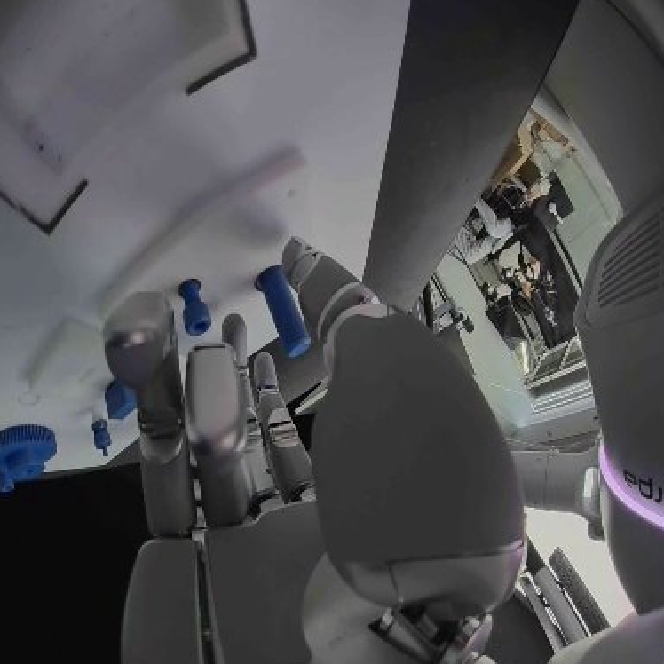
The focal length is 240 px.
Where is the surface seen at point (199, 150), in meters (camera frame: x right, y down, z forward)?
(-0.045, -0.052, 0.067)

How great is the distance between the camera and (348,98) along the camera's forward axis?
0.082 metres

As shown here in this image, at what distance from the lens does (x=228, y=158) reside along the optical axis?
77 mm

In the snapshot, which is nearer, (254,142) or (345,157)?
(254,142)

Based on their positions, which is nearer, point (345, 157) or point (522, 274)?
point (345, 157)

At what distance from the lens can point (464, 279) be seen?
2860mm

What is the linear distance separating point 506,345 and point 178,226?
345.1cm

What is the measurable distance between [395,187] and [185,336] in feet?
0.539

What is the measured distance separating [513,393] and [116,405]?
355.5 cm

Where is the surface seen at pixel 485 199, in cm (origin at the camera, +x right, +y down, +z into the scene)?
(149.1, -106.2, 194.8)

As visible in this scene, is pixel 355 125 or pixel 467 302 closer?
pixel 355 125

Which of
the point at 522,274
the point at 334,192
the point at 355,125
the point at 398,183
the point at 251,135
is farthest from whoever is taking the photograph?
the point at 522,274

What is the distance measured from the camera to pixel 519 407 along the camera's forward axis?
251.7 cm

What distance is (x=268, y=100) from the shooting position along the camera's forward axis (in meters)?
0.068

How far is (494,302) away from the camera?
2.515 m

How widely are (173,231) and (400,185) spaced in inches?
5.82

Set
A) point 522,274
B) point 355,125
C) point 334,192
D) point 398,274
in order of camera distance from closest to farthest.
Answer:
point 355,125 → point 334,192 → point 398,274 → point 522,274

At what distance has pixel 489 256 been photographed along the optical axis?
225.5 cm

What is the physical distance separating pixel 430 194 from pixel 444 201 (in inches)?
1.39

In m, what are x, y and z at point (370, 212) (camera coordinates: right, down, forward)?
(0.026, -0.067, 0.157)

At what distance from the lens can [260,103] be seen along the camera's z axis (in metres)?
0.067

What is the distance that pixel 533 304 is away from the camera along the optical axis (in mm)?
2057

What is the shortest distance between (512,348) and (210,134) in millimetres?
3433
